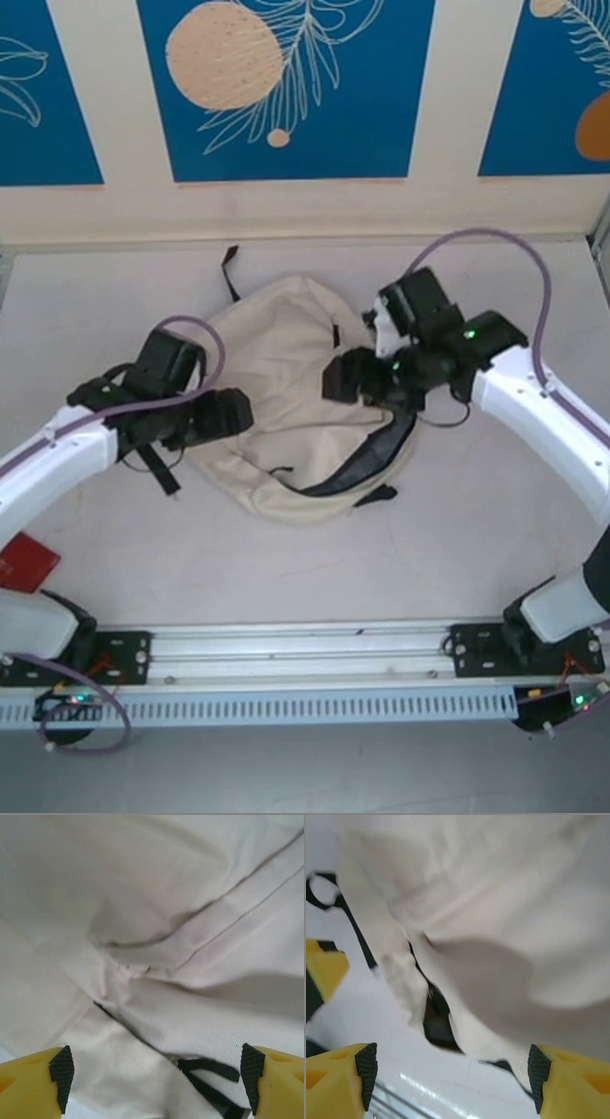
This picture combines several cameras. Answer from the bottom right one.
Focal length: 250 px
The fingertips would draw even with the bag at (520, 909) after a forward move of 10.7 centimetres.
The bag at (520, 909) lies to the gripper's right.
